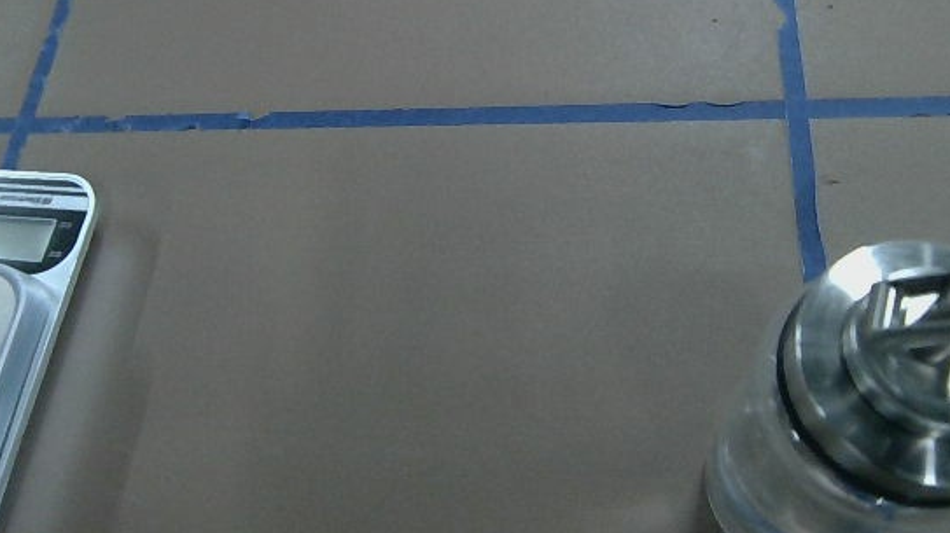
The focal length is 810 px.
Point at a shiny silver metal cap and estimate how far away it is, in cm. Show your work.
Location: (908, 352)
Opposite edges: (910, 242), (910, 502)
Apparent span = 502 - 242 = 260 px
Real span ≈ 5.7 cm
Distance = focal length × real span / apparent span = 810 × 5.7 / 260 = 17.8 cm
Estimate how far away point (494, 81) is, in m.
0.402
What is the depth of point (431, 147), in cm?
39.0
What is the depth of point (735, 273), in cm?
34.2
